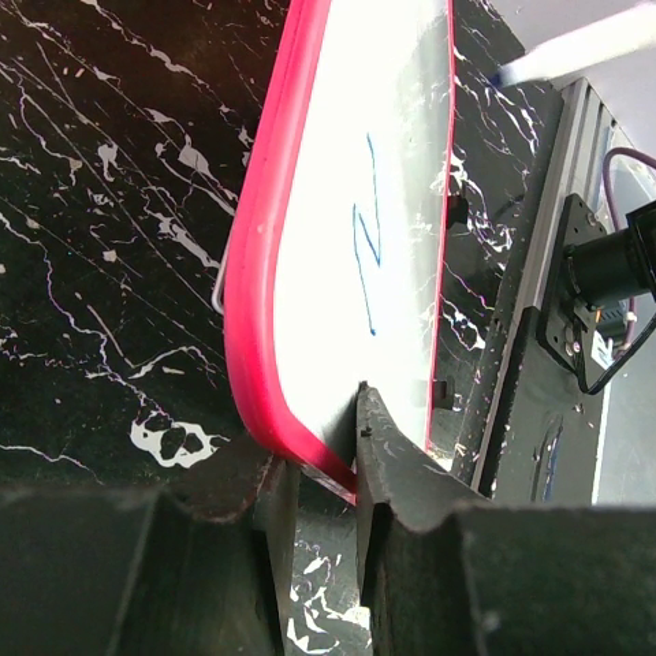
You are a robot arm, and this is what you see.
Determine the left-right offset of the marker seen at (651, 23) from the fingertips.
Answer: Should be 69 millimeters right.
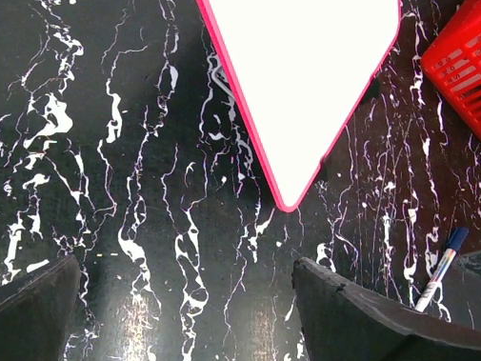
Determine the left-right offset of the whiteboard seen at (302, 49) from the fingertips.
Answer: Should be 102 millimeters right.
